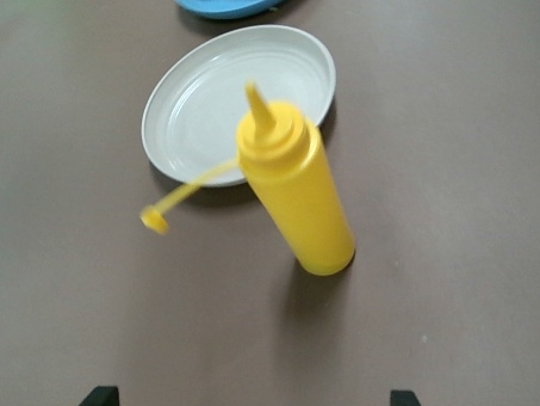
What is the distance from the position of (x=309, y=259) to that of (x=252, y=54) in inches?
10.30

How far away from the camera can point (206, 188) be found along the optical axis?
0.437 meters

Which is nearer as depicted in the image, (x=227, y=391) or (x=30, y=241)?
(x=227, y=391)

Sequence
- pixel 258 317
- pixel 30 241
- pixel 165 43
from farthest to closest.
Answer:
pixel 165 43
pixel 30 241
pixel 258 317

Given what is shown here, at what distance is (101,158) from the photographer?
1.655ft

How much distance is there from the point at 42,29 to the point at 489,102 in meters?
0.619

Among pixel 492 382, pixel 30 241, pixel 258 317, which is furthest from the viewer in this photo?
pixel 30 241

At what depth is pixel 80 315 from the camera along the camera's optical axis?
0.404m

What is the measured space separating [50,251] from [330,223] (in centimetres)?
30.2

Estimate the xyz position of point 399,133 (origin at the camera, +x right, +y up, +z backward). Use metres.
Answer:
(0.113, 0.060, -0.399)

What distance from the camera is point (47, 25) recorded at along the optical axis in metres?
0.691

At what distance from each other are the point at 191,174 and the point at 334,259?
167 millimetres

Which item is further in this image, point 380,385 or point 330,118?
point 330,118

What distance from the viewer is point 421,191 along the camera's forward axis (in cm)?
36.4

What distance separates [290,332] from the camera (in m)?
0.336

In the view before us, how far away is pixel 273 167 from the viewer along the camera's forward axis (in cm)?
23.9

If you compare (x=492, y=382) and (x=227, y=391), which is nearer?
(x=492, y=382)

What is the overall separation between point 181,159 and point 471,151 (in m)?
0.260

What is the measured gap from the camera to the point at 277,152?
0.234m

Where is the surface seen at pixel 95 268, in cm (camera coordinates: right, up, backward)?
(-16.0, -6.0, -42.7)

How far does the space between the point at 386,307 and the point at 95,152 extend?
1.170 ft

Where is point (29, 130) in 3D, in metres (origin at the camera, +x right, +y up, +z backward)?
(-0.291, 0.087, -0.573)

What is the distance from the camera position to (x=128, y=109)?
0.535m
